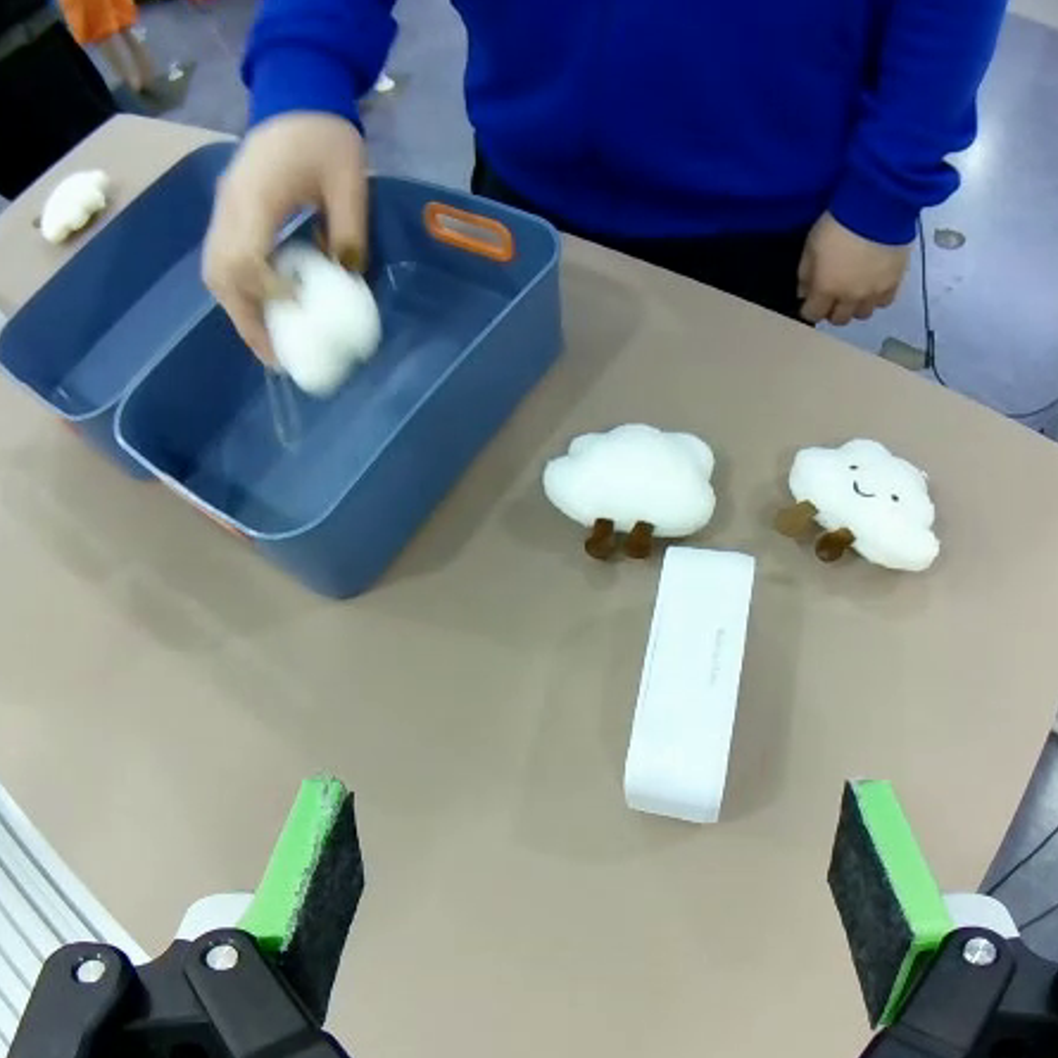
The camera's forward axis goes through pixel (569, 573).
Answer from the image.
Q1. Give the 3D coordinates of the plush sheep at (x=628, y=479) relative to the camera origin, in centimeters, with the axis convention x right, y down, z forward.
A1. (3.4, -5.5, 50.0)

